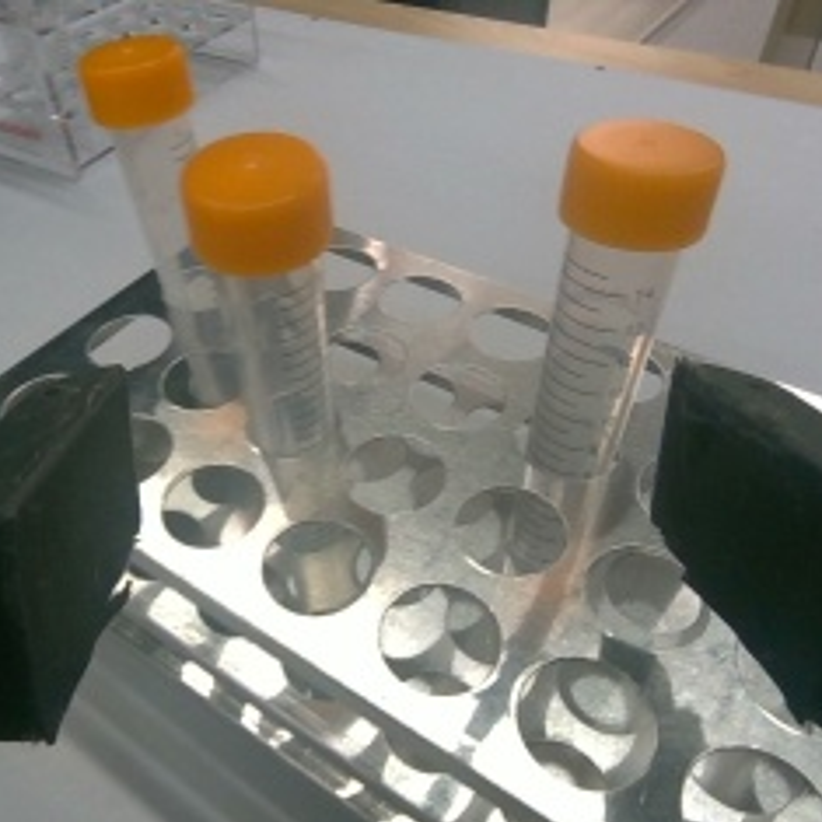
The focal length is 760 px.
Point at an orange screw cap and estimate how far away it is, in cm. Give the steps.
Pixel: (134, 68)
Endpoints: (88, 94), (187, 69)
Size in pixels = sqrt((187 - 88)^2 + (94 - 69)^2) = 102 px
Actual size ≈ 1.9 cm
Depth = focal length * actual size / size in pixels = 760 * 1.9 / 102 = 14.2 cm
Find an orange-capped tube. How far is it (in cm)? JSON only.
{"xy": [645, 169], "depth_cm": 9.9}
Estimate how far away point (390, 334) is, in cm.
16.6
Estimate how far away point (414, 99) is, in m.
0.417
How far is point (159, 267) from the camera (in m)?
0.173
